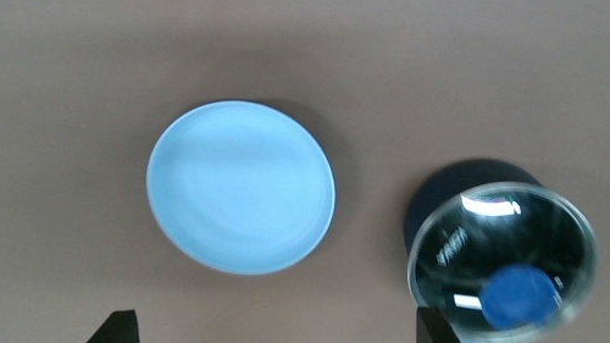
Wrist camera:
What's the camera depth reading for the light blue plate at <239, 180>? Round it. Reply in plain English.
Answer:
The camera sees the light blue plate at <239, 180> at a depth of 20 inches.
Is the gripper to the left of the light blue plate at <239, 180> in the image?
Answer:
Nope.
